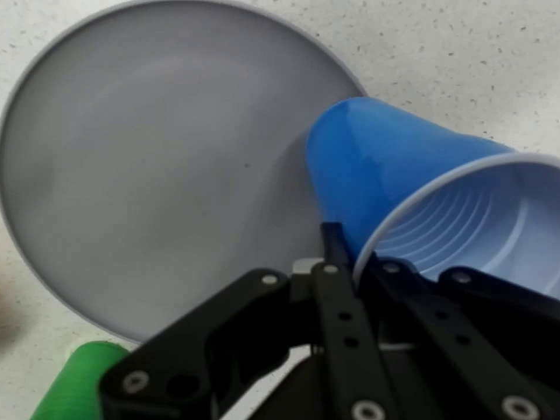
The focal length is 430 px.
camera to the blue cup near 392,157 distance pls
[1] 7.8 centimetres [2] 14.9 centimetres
2

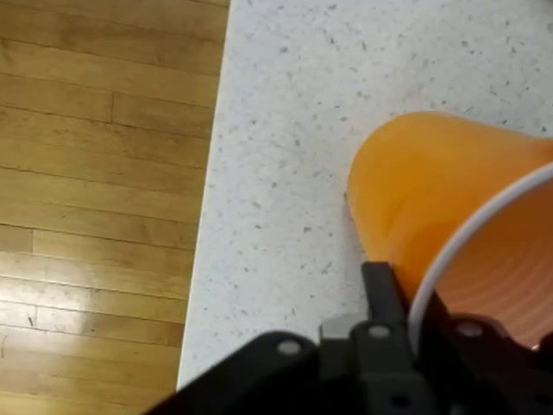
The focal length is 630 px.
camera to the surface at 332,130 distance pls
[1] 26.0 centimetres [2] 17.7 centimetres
1

